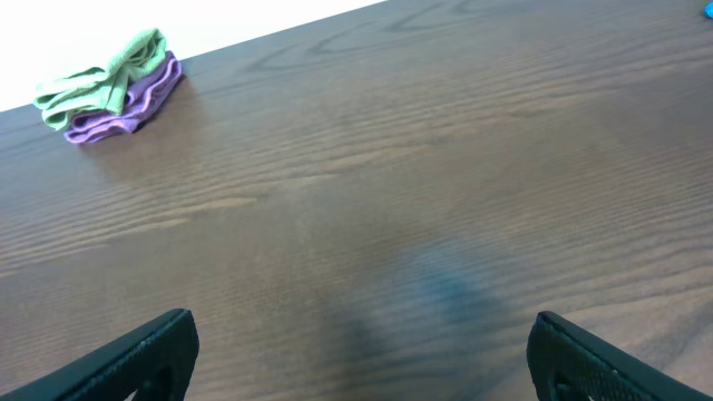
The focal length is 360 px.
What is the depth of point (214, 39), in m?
0.554
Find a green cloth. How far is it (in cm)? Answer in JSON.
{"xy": [87, 88], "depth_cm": 37.6}
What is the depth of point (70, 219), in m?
0.344
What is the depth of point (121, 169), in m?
0.383
